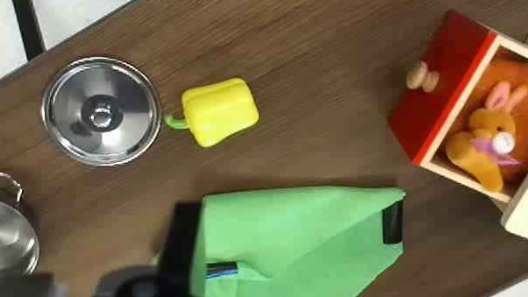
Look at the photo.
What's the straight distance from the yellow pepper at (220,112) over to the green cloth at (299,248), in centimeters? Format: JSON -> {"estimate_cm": 15.6}
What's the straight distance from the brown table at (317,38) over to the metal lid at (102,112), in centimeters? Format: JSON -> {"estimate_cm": 19.7}
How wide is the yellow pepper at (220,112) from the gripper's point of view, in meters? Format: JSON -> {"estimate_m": 0.049}
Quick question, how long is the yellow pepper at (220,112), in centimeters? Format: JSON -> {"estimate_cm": 7.2}
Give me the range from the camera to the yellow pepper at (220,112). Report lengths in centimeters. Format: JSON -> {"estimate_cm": 54.6}
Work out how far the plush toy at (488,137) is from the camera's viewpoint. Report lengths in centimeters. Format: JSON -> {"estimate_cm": 45.3}
